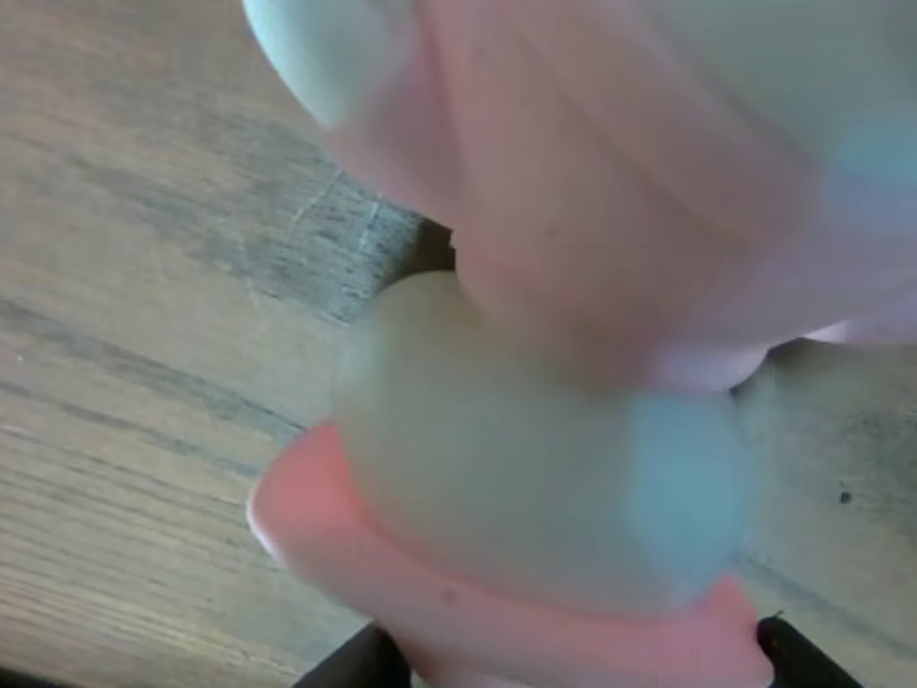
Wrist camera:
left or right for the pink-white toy right
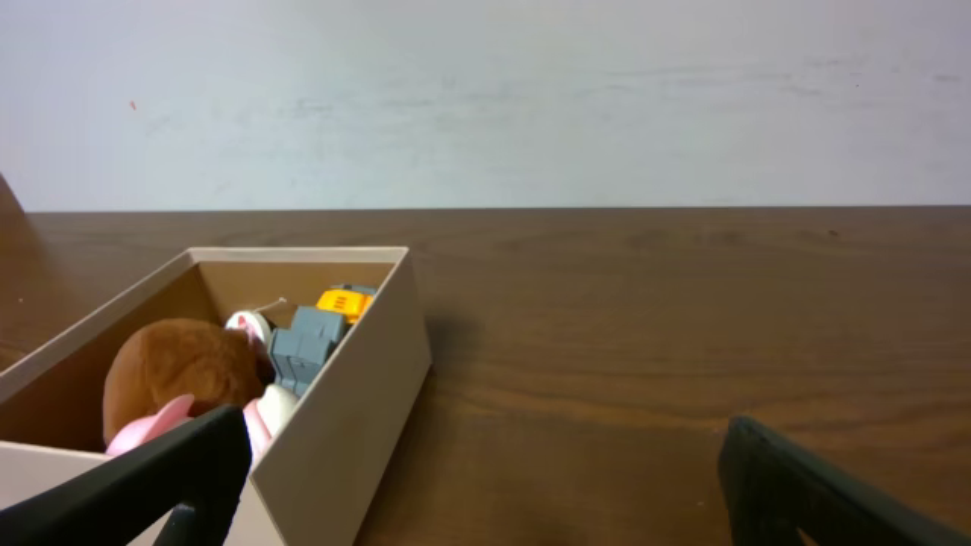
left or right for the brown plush left
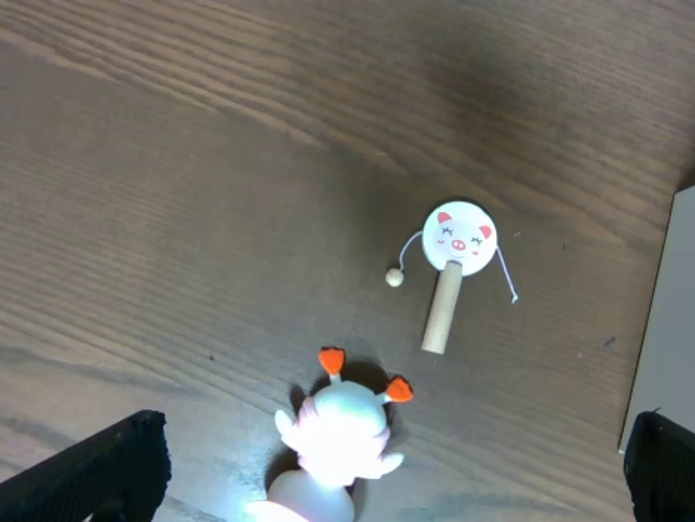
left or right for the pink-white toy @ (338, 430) left
